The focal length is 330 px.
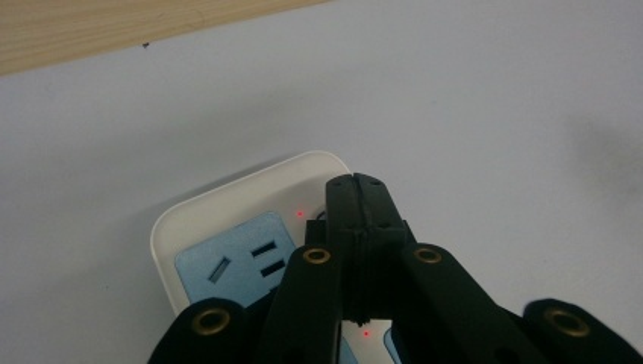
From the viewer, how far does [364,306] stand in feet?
0.264

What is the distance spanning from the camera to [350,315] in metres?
0.081

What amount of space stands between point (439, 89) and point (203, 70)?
0.125 meters

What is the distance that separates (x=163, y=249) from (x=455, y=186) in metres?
0.131

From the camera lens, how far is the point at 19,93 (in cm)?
13.6

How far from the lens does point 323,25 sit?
185 mm

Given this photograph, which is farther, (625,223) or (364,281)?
(625,223)

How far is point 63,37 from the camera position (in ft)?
0.567

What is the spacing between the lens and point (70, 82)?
0.465 ft

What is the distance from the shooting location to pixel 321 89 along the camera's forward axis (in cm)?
16.8

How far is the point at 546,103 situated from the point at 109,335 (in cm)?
24.6

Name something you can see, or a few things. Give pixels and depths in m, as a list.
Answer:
- tiny red light (301,212): 0.109 m

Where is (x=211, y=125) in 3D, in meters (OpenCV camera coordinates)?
(-0.049, -0.026, 0.148)

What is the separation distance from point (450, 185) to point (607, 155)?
11.0 centimetres

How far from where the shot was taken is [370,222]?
0.263ft

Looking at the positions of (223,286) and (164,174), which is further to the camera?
(164,174)

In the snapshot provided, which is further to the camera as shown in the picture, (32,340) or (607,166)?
(607,166)

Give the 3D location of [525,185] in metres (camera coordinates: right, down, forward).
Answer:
(0.106, 0.002, 0.170)
